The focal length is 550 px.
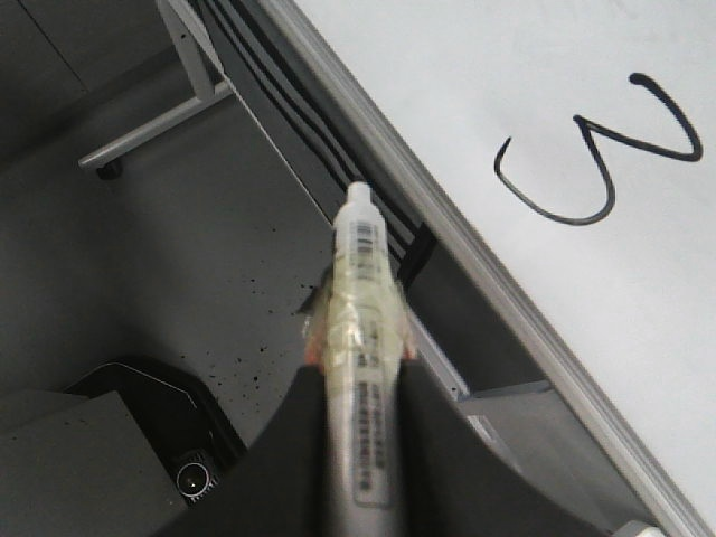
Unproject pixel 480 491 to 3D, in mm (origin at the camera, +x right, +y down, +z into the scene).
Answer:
(15, 30, 70)

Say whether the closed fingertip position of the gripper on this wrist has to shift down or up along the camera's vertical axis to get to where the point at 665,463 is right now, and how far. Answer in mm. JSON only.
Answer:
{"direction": "down", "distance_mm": 62}

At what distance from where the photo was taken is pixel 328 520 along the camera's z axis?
0.081 metres

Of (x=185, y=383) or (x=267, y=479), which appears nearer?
(x=267, y=479)

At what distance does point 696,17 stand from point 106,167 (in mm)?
1195

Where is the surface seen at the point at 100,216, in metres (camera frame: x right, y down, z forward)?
(-0.546, -0.084, 1.148)

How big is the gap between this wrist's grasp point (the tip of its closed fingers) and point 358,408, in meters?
0.025

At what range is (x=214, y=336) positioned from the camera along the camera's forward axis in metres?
1.096

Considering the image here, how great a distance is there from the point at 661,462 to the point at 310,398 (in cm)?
22.2

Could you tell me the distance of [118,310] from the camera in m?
1.101

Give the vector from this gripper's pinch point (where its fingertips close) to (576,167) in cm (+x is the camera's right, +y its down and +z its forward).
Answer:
(9.0, -7.0, 11.7)

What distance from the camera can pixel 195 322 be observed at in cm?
110.1

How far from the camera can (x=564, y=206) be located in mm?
243

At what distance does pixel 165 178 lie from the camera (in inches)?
46.19

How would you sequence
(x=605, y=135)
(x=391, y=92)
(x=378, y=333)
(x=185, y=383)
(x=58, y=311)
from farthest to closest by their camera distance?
1. (x=58, y=311)
2. (x=185, y=383)
3. (x=391, y=92)
4. (x=605, y=135)
5. (x=378, y=333)

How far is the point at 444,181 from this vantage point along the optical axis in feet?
0.925

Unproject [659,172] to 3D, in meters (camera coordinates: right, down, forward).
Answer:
(0.115, -0.032, 0.214)

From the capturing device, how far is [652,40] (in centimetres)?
20.0

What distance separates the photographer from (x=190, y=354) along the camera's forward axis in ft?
3.559

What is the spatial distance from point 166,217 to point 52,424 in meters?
0.553

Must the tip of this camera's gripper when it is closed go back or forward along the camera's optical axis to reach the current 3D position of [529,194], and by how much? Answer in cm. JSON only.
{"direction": "forward", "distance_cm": 13.5}

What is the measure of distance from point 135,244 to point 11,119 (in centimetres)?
31.8

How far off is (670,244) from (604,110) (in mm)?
59

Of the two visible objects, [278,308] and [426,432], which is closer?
[426,432]

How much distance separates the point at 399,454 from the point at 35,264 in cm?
122.2

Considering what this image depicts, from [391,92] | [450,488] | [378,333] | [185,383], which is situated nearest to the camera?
[450,488]

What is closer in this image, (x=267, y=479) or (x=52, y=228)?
(x=267, y=479)
